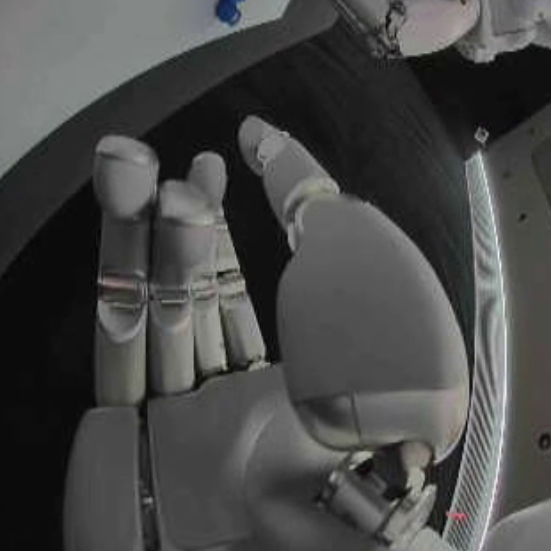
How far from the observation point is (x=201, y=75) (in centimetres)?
24.7

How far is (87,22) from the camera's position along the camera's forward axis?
0.08m

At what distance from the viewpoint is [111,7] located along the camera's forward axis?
0.270 ft

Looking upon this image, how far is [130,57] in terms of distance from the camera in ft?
0.41

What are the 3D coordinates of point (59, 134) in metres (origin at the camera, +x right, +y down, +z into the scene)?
(-0.164, -0.079, 0.122)

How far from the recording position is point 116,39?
0.10 m

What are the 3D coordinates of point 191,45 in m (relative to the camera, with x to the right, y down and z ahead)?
(-0.081, -0.172, 0.174)

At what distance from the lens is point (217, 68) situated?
0.865 feet

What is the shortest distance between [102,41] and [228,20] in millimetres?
123

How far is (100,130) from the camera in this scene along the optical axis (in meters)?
0.16

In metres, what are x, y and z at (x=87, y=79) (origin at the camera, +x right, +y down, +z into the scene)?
(-0.127, -0.100, 0.106)

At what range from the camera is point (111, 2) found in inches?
3.12

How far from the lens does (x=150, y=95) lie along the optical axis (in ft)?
0.63
